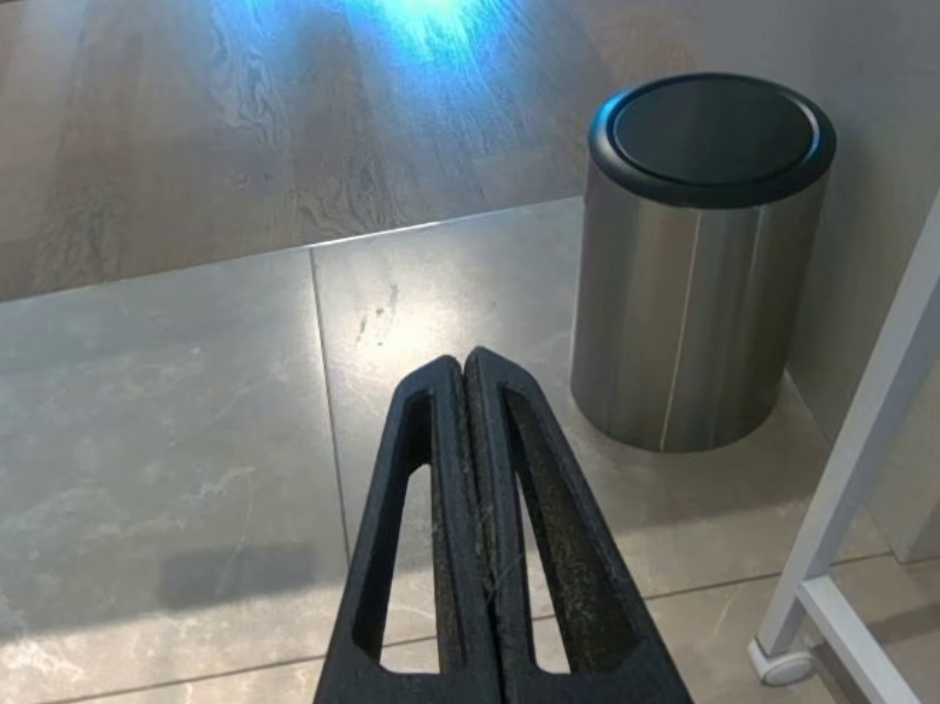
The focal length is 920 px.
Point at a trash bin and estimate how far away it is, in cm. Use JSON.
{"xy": [712, 142], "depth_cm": 77.4}
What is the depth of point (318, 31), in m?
1.60
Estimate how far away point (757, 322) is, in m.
0.83
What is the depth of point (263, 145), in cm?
138.8
